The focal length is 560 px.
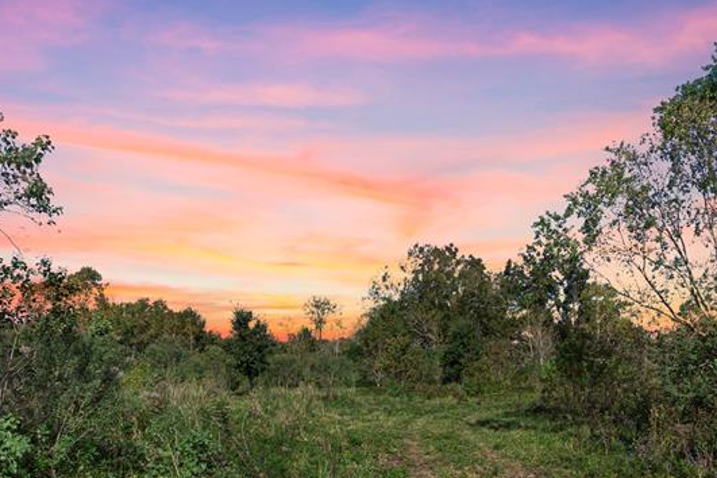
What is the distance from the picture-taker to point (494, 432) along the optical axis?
12.2 metres

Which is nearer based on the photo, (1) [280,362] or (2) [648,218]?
(2) [648,218]

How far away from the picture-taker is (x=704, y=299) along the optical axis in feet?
37.5

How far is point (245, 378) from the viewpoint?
24.6 m

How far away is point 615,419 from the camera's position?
34.3ft

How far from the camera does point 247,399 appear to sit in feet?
53.0

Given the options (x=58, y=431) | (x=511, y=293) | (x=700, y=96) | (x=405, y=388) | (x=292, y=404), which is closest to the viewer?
(x=58, y=431)

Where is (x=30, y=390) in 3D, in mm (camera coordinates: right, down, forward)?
(-4676, 2267, 8389)

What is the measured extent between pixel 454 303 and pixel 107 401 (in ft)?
91.4

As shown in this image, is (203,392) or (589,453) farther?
(203,392)

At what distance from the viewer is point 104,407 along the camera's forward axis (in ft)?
31.1

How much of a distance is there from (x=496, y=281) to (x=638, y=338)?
2378 centimetres

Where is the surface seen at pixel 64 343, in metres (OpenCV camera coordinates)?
(-4.50, 1.70, 9.04)

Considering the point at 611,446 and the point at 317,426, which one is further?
the point at 317,426

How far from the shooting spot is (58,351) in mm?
8930

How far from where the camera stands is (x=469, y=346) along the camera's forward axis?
80.6 ft

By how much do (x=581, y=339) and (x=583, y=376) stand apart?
0.87m

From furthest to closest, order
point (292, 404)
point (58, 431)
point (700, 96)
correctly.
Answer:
point (292, 404) → point (700, 96) → point (58, 431)

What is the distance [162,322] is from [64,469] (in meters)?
29.0

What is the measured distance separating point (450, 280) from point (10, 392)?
98.0ft

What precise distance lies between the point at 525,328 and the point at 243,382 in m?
13.2

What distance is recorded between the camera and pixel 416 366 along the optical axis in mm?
22439

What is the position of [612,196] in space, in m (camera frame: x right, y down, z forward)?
(5.85, -0.91, 12.39)
